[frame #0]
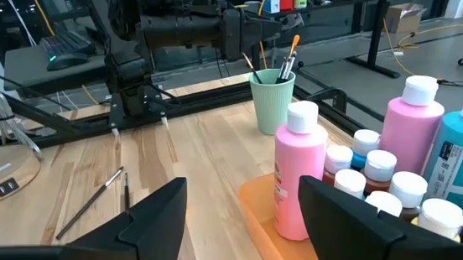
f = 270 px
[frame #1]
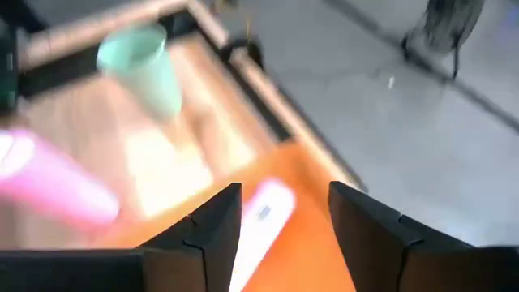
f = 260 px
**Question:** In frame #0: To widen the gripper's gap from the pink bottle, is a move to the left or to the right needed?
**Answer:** left

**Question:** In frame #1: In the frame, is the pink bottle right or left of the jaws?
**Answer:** left

